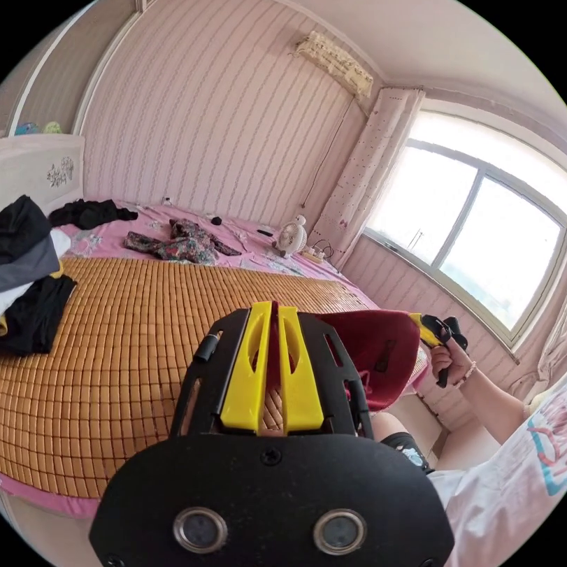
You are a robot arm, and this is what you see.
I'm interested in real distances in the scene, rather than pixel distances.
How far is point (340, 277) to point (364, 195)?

roughly 1.09 m

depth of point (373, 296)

roughly 1.91 m

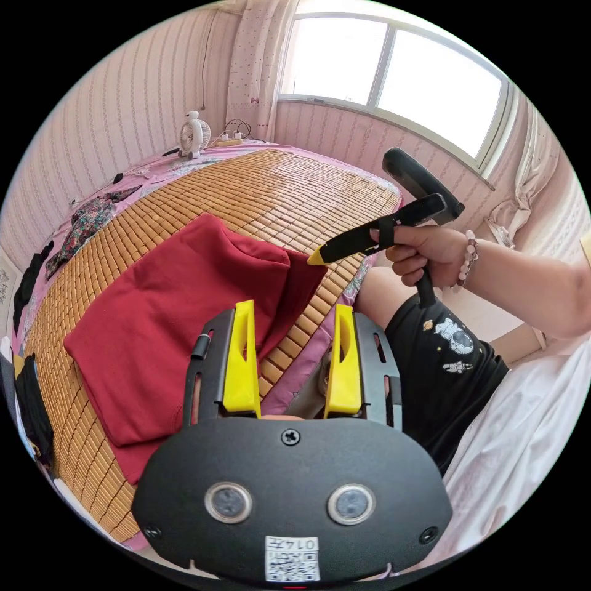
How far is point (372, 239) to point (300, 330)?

roughly 0.17 m

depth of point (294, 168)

roughly 0.64 m

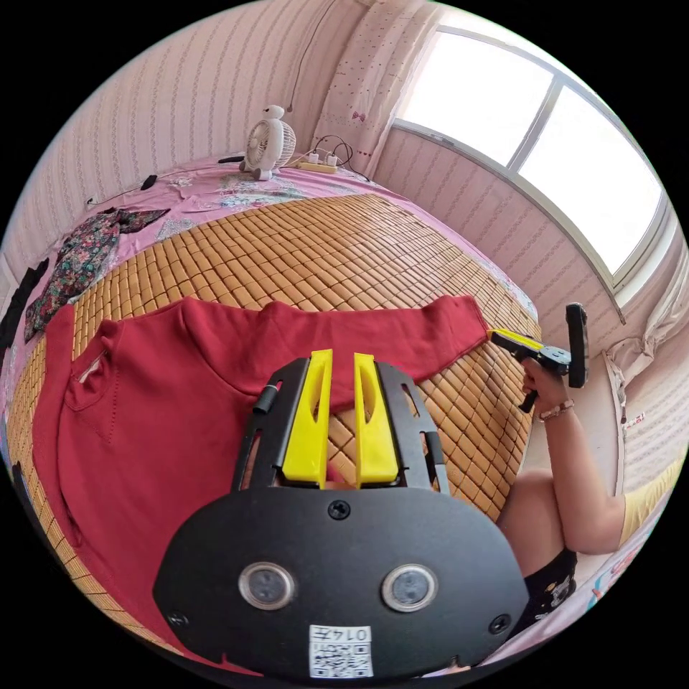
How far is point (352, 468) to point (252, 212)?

roughly 0.59 m

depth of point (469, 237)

roughly 1.04 m

